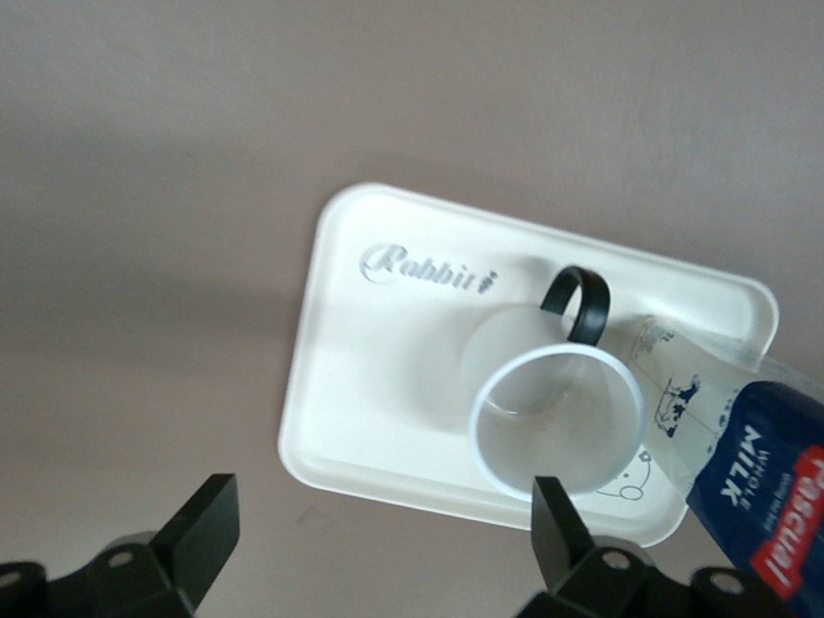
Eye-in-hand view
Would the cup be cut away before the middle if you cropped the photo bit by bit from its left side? no
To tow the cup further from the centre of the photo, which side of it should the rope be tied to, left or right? right
